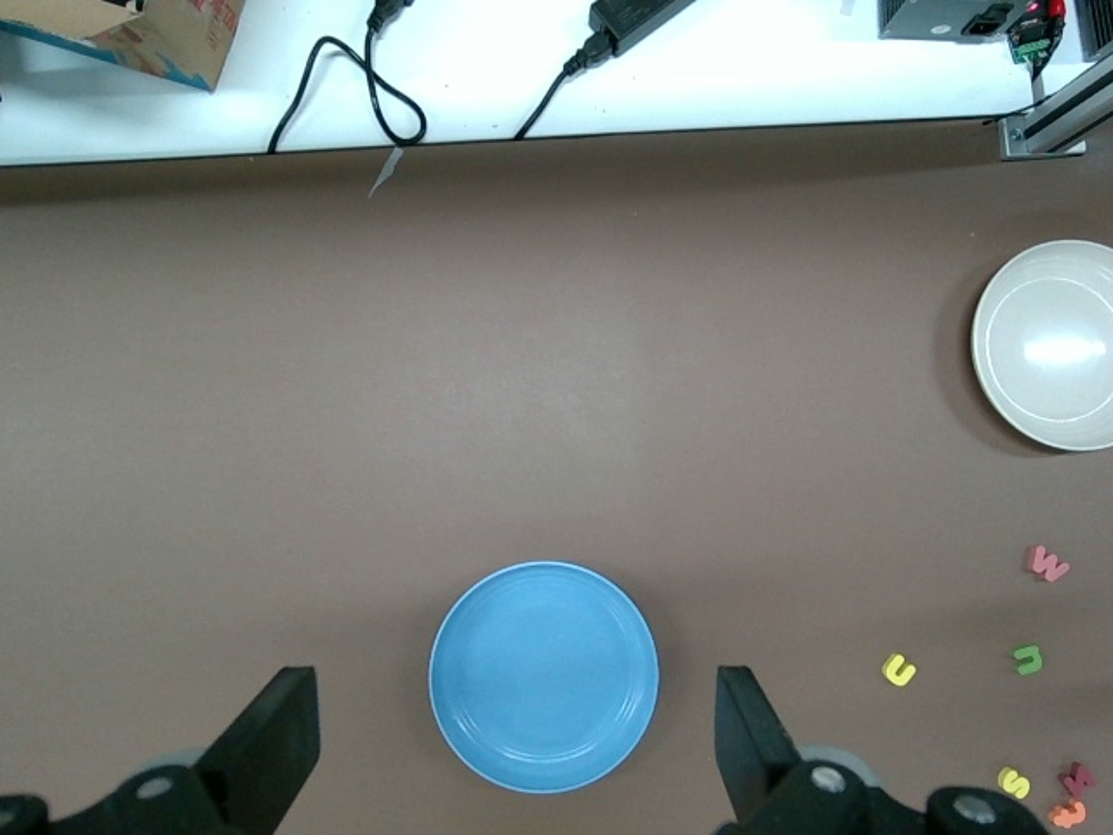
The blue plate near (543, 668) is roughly 20 centimeters across.
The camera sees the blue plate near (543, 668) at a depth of 60 centimeters.
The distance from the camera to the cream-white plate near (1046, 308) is 64 centimeters.
